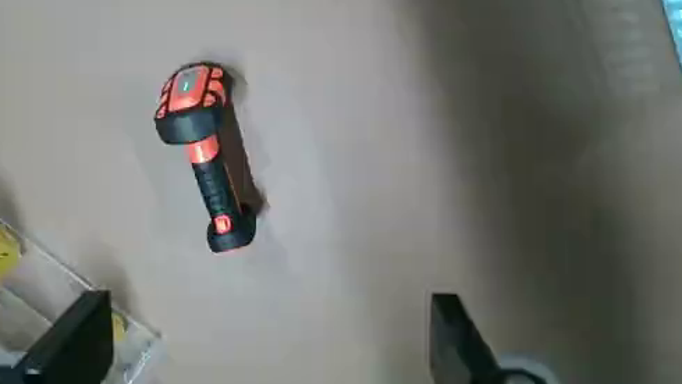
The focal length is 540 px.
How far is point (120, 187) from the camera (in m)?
0.633
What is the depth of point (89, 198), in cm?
63.8
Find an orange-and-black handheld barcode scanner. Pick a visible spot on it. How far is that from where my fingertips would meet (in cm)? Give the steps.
Where the fingertips would meet: pixel (274, 301), depth ~ 15.6 cm
Orange-and-black handheld barcode scanner: pixel (194, 100), depth ~ 52.7 cm
Forward = object depth - fingertip depth = 52.7 - 15.6 = 37.1 cm
Right of the fingertips ~ -9.8 cm
Down from the fingertips ~ -7.5 cm
Distance = sqrt(forward**2 + right**2 + down**2) = sqrt(37.1**2 + (-9.8)**2 + (-7.5)**2) = 39.1 cm
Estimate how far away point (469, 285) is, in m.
0.634
